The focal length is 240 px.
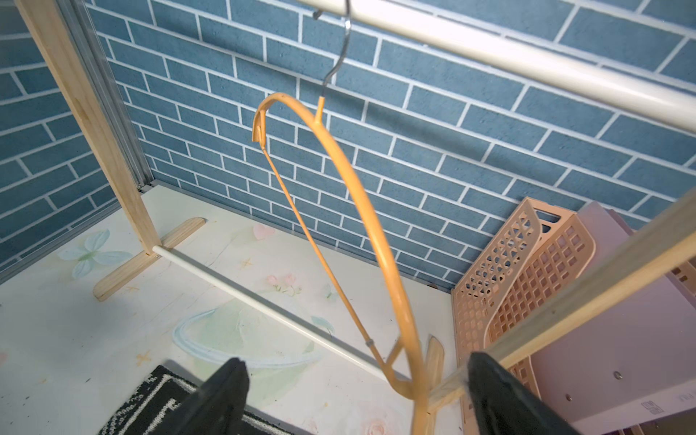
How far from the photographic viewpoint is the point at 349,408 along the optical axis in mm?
401

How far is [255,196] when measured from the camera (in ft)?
2.061

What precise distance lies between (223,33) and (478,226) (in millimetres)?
573

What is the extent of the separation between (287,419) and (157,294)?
322 millimetres

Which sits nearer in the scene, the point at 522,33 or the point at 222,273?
the point at 522,33

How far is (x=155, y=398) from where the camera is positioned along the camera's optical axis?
33.8 centimetres

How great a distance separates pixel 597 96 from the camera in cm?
13.9

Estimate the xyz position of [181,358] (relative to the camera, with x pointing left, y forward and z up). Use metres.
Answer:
(0.278, 0.398, -0.202)

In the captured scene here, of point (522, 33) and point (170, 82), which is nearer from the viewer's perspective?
point (522, 33)

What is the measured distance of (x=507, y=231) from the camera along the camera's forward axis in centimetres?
45.2

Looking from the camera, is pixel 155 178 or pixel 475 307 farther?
pixel 155 178

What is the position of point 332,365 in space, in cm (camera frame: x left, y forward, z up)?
(3.5, 44.1, -23.4)

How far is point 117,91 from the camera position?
530 millimetres

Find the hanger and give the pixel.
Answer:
(372, 229)

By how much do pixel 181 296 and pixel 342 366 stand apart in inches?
13.04

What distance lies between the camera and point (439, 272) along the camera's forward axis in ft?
1.979

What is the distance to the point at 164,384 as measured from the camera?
1.152ft

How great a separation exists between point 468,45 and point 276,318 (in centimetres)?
46.0
